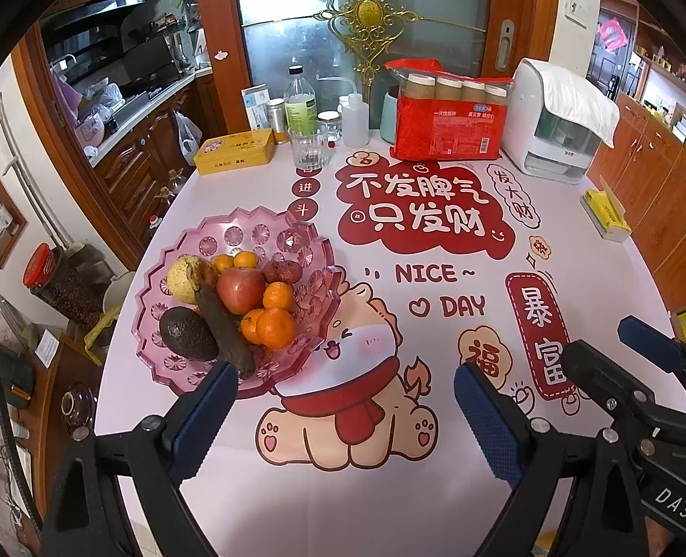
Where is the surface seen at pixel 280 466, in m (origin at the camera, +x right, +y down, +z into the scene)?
(-0.069, 0.208, 0.261)

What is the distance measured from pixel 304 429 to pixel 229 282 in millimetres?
197

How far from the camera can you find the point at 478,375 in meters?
0.095

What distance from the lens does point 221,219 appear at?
0.393m

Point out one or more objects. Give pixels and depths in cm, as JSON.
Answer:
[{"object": "bench", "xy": [437, 505], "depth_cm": 22.6}]

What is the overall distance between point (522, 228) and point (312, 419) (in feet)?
1.614

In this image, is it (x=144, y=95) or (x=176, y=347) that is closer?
(x=176, y=347)

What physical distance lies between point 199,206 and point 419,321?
18.67 inches

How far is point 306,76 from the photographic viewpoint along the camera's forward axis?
0.589m

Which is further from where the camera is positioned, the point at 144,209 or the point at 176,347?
the point at 144,209

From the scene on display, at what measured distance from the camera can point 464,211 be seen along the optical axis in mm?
488

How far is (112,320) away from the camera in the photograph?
1.012m

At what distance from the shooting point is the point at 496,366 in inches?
12.59

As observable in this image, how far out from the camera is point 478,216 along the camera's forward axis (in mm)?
482

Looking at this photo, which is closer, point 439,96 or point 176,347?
point 176,347

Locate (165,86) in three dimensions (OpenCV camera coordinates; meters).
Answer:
(-1.237, -1.356, 1.348)

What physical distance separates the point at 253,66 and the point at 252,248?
1.744 ft

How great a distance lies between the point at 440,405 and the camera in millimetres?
297
